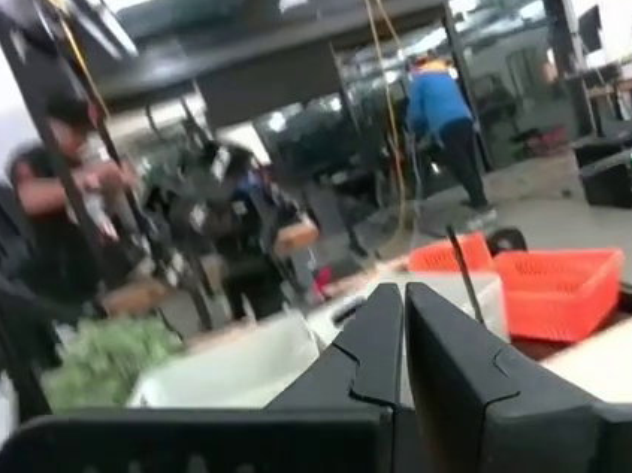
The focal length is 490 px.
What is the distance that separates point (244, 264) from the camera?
0.723 metres

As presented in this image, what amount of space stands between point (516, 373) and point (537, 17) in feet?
18.187

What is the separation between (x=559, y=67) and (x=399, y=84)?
1551mm

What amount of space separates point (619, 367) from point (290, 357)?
0.398 meters

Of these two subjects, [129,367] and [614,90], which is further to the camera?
[614,90]

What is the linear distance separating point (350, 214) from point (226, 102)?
176.3cm

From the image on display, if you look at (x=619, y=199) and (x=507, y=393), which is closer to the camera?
(x=507, y=393)

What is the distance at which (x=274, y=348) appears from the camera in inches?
25.00

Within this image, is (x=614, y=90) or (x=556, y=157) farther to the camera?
(x=556, y=157)

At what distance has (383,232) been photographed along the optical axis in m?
4.783

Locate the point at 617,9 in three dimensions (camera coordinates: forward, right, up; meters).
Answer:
(3.600, 2.409, 1.817)

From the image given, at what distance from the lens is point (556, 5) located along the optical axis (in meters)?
4.560

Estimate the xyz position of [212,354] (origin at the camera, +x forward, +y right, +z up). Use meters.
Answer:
(0.631, -0.127, -0.148)

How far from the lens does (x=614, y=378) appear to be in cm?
32.6

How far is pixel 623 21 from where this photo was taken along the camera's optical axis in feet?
11.714

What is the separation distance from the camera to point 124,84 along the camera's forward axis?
524.4cm

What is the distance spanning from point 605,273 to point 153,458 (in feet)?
1.757

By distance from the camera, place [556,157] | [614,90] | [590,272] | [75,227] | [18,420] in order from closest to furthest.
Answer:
[590,272] < [18,420] < [75,227] < [614,90] < [556,157]

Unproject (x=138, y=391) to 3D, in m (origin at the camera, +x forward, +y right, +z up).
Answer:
(0.577, -0.199, -0.176)

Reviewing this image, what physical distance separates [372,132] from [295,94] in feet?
3.008

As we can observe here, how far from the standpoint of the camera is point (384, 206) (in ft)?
15.771

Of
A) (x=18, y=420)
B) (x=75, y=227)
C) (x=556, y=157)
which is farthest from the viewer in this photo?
(x=556, y=157)

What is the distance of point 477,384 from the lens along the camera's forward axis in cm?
6.1
